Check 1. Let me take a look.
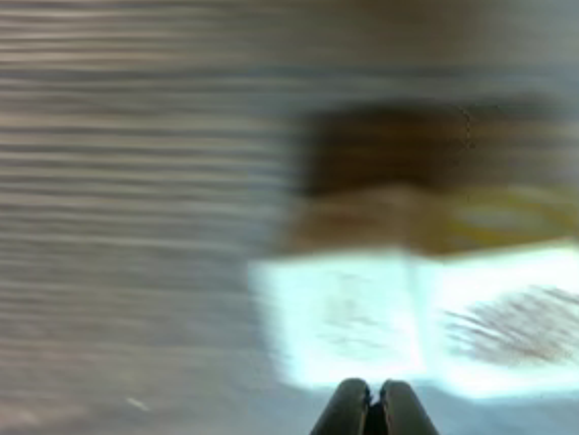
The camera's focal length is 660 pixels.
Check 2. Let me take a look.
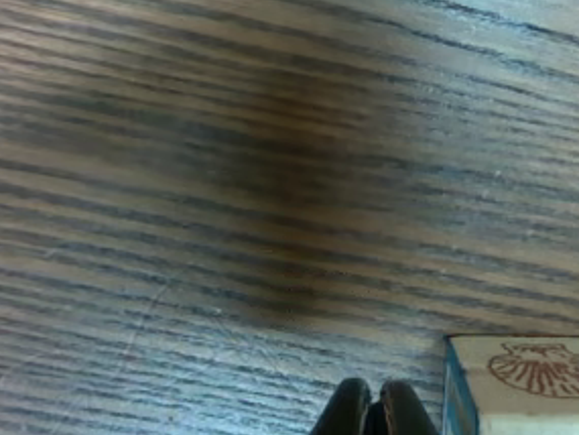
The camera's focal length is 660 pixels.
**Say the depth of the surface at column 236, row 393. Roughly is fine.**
Roughly 0.13 m.

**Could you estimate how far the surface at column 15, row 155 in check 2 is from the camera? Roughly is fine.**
Maybe 0.12 m.

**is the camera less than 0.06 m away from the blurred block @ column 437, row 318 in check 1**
No.

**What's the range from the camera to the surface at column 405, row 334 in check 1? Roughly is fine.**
It's 0.12 m away.

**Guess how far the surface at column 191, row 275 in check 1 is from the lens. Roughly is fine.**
Somewhere near 0.16 m.

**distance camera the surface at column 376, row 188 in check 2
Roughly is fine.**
0.11 m from the camera.

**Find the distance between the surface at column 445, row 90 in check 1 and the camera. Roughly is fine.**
0.13 m or so.

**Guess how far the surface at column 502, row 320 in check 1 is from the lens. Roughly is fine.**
0.12 m, roughly.

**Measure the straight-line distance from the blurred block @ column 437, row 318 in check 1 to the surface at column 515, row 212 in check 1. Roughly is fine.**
Close to 0.03 m.

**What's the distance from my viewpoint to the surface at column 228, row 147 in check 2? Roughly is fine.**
0.12 m, roughly.

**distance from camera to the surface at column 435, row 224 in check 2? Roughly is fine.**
Close to 0.12 m.

